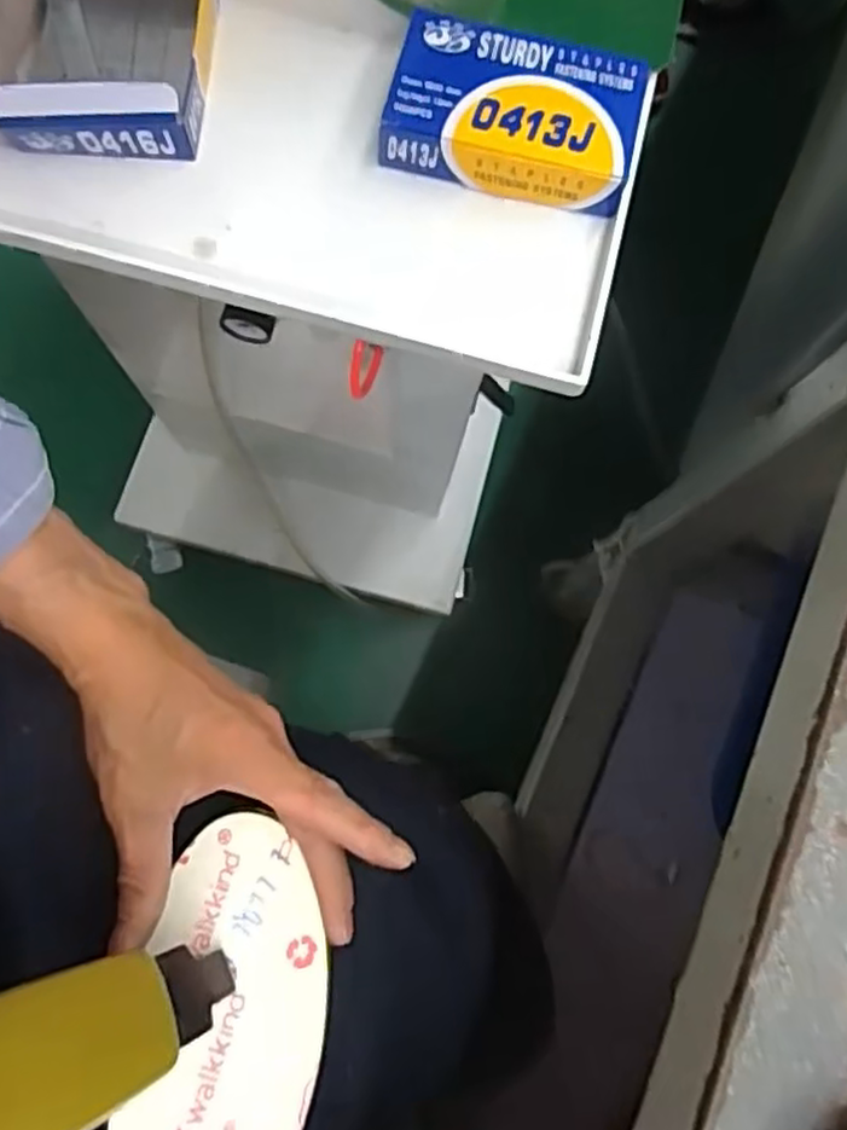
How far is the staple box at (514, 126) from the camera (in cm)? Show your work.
Endpoints: (389, 85), (639, 141)
Real size ≈ 12.5 cm
Size in pixels = sqrt((639 - 389)^2 + (141 - 85)^2) = 256 px
Focal length ≈ 820 px
Depth = focal length * real size / size in pixels = 820 * 12.5 / 256 = 40.0 cm
